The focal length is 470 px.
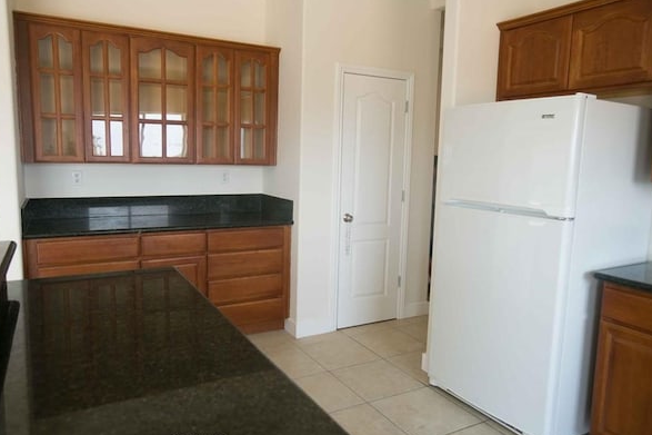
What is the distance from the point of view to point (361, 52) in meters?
3.71

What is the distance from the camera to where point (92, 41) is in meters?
3.18

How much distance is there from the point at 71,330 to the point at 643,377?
2.23 m

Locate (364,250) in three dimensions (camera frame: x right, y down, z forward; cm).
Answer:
(32, 27, 393)

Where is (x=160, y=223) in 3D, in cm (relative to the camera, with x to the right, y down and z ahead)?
(-120, 4, 344)

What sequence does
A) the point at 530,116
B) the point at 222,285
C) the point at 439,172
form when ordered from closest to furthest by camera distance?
1. the point at 530,116
2. the point at 439,172
3. the point at 222,285

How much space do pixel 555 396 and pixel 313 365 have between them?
152 cm

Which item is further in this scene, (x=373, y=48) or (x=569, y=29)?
(x=373, y=48)

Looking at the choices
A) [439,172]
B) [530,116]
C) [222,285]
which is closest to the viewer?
[530,116]

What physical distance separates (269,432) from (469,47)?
2.62 meters

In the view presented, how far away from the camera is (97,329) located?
129cm

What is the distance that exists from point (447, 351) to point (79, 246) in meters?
2.36

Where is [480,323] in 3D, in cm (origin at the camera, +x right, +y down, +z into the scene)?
(82, 56, 253)

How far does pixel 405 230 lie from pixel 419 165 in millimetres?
578

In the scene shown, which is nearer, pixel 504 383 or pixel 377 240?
pixel 504 383

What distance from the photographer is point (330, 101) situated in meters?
3.62

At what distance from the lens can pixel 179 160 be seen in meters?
3.55

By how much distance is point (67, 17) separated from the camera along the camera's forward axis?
329 centimetres

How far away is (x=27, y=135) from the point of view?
3036 mm

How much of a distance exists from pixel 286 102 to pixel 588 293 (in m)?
2.48

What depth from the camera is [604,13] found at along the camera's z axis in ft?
7.57

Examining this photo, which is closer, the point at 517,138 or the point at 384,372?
the point at 517,138

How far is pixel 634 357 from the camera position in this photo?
6.85 feet
